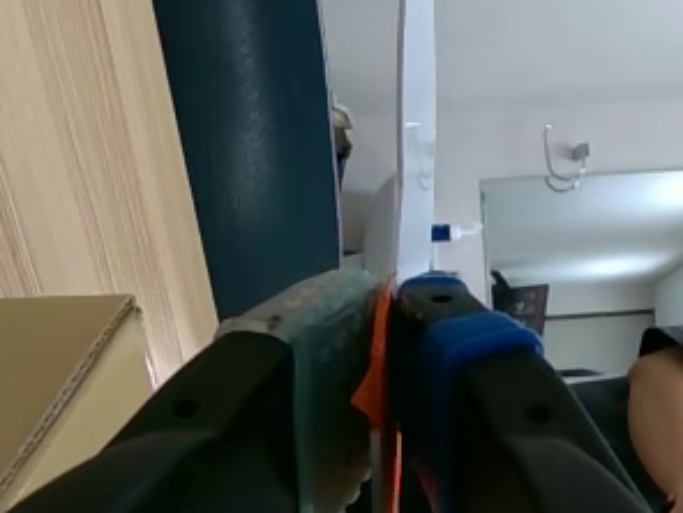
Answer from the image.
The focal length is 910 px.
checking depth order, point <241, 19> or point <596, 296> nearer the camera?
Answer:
point <241, 19>
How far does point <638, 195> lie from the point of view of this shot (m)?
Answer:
2.82
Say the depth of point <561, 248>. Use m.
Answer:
3.23
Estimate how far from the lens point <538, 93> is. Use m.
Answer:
2.73
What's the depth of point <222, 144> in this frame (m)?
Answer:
0.59
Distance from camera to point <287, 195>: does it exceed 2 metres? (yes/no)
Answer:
no
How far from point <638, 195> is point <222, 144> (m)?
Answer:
2.46
